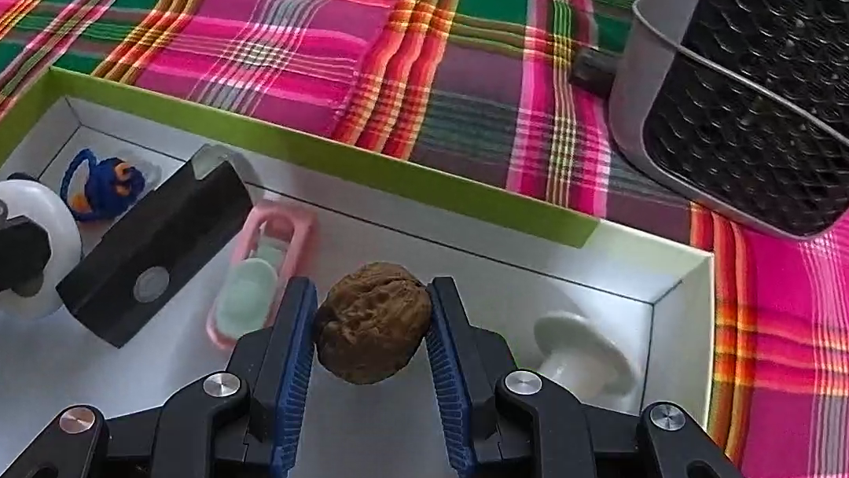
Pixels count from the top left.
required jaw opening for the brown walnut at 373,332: 0.024 m
